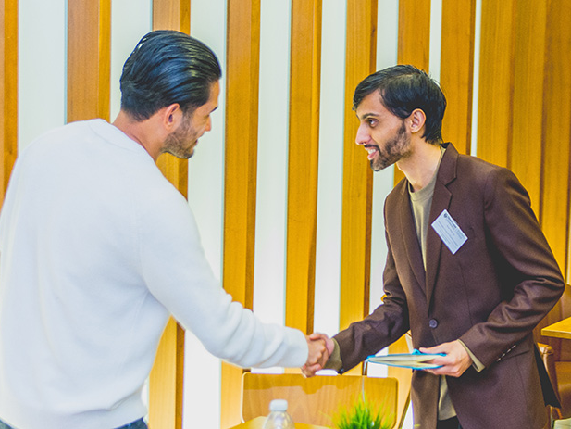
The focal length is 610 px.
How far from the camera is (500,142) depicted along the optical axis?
415 centimetres

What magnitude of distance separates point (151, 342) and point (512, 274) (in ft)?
4.02

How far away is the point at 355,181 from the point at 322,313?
29.0 inches

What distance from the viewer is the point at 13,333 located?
1376 mm

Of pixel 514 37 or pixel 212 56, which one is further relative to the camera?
pixel 514 37

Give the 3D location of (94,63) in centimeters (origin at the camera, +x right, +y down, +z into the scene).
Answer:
(-77, -61, 248)

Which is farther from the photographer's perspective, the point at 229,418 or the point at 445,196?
the point at 229,418

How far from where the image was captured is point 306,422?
8.57 ft

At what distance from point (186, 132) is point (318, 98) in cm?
160

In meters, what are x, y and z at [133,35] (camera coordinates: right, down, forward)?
(-0.65, -0.77, 2.64)

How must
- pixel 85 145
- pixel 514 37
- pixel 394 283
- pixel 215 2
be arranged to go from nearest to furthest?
pixel 85 145 → pixel 394 283 → pixel 215 2 → pixel 514 37

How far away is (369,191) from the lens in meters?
3.37

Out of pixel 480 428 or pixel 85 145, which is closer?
pixel 85 145

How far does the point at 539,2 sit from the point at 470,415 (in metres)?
3.59

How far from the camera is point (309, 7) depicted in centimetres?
303

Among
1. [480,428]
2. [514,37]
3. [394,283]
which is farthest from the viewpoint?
[514,37]

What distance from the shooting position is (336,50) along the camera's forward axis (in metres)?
3.24

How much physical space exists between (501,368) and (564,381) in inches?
80.5

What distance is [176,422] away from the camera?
109 inches

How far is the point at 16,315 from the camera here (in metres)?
1.38

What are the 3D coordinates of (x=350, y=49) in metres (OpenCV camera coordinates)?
(0.34, -0.87, 3.26)

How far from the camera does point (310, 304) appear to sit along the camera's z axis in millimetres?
3179

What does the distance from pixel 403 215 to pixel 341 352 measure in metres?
0.54
